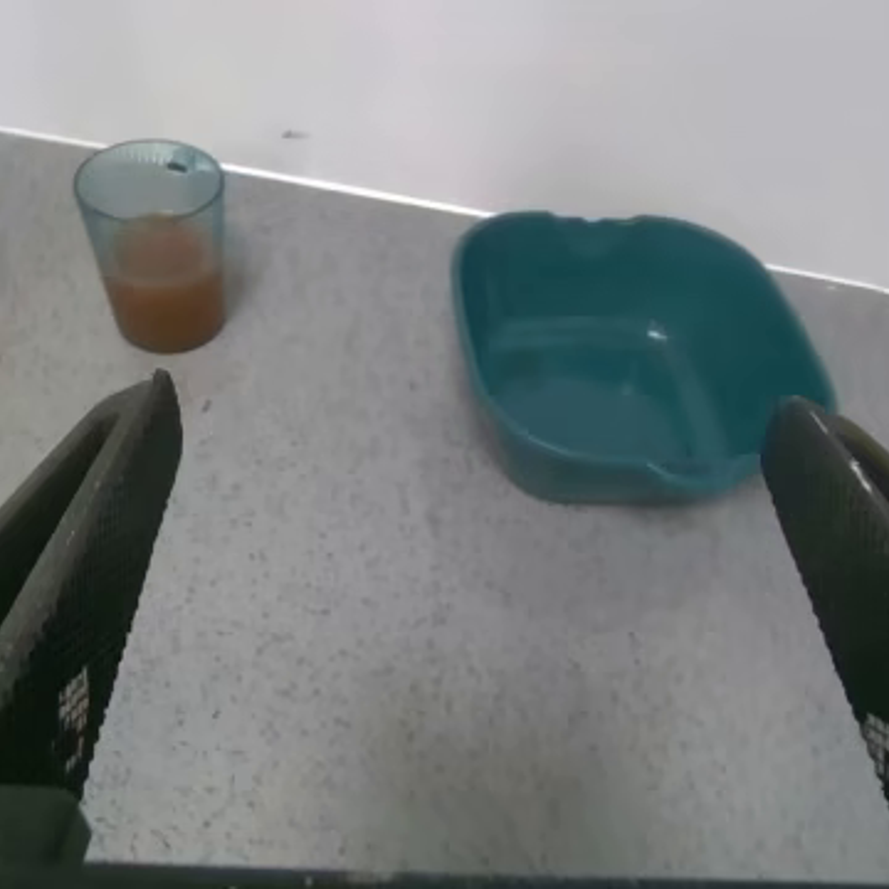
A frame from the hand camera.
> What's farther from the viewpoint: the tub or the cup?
The tub
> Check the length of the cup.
13 cm
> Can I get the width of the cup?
7 cm
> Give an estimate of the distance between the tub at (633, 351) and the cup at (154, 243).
32 cm
